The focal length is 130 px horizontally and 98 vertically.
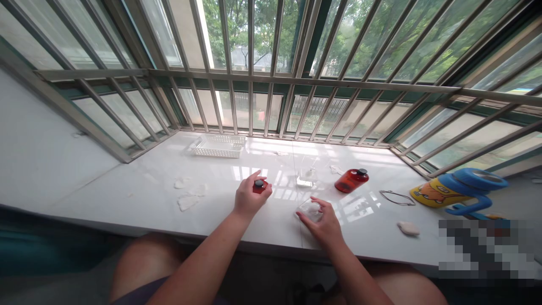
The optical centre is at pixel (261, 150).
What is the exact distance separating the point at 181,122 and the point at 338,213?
5.944ft

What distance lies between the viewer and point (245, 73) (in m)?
0.593

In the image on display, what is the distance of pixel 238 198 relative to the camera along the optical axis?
0.365 m

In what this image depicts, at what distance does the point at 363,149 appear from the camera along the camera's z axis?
32.75 inches

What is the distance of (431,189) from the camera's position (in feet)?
1.573

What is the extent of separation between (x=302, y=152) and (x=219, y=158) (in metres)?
0.464

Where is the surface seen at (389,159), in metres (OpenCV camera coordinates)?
(0.780, 0.074, 0.799)

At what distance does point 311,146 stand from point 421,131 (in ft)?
1.953

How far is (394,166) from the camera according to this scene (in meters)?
0.768

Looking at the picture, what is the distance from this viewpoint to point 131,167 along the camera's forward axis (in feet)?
2.004

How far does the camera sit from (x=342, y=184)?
21.76 inches

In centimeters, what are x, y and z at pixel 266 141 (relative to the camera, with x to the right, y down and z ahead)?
(2.5, -7.7, 85.4)

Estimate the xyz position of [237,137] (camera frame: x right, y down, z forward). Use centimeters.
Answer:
(-14.2, -10.1, 75.4)

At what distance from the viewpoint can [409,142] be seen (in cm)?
77.8

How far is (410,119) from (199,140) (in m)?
1.178

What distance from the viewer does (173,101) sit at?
803 millimetres
